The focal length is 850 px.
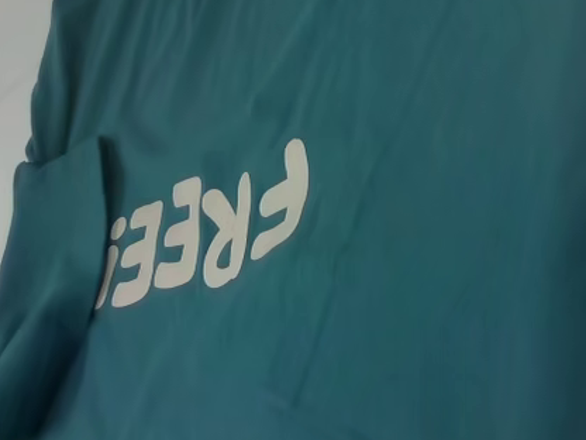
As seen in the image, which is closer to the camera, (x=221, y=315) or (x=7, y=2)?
(x=221, y=315)

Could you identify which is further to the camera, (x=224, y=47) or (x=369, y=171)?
(x=224, y=47)

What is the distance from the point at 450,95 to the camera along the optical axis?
0.962ft

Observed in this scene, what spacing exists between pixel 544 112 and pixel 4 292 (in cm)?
37.7

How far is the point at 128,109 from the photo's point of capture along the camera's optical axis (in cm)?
51.0

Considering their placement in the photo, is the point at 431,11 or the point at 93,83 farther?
the point at 93,83

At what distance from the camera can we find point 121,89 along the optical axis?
1.728ft

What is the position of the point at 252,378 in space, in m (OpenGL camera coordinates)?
(-0.016, -0.062, -0.333)

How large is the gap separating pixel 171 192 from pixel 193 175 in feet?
0.069

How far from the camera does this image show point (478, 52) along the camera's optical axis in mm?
289

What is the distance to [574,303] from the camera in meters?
0.229

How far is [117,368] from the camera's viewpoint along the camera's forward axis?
0.422m

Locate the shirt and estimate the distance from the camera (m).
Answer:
(451, 133), 0.287 m

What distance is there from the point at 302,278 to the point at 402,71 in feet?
0.286

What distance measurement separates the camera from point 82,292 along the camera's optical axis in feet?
1.550

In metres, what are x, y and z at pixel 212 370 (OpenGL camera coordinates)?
(-0.034, -0.063, -0.357)

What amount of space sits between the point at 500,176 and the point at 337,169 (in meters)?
0.083

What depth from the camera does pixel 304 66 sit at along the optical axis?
37.4cm
